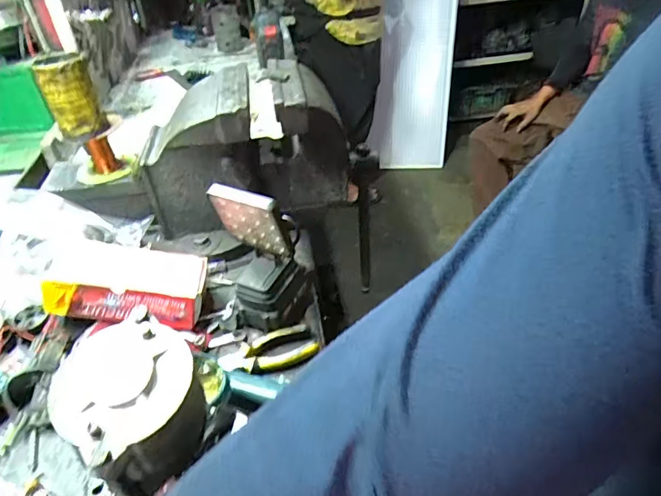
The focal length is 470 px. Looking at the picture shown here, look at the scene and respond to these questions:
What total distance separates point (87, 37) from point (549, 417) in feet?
4.016

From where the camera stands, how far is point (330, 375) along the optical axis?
20.0 cm

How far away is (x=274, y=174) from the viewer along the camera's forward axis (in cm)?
78.2

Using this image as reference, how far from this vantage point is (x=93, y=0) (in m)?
1.284

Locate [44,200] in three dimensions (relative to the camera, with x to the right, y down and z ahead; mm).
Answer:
(-460, -76, 749)

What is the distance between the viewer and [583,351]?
5.51 inches

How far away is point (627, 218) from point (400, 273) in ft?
6.158

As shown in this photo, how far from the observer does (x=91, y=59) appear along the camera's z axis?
1132mm

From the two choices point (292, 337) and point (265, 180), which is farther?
point (265, 180)

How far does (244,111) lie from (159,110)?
0.854 metres

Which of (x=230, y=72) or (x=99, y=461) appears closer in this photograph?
(x=99, y=461)

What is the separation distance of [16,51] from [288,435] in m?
1.430

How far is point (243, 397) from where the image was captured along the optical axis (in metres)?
0.595

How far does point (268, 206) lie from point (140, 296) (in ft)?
0.763

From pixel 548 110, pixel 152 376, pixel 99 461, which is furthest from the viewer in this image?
pixel 548 110

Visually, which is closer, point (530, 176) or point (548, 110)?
point (530, 176)

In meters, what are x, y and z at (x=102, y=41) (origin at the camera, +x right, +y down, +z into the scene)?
(-0.547, -0.493, 1.115)

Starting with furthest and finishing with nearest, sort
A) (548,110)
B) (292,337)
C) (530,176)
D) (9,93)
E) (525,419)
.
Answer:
(548,110) > (9,93) > (292,337) > (530,176) > (525,419)

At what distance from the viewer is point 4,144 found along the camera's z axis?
130.8 centimetres

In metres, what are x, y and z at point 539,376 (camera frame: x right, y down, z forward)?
(0.062, 0.039, 0.144)

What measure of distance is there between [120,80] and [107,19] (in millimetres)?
393

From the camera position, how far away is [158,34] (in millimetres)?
1680

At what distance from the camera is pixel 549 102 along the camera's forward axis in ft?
5.775
